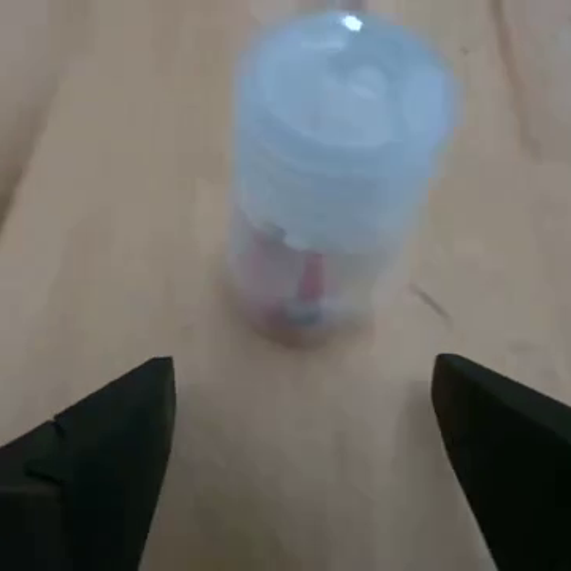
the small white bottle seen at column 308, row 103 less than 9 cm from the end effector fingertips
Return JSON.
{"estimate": true}
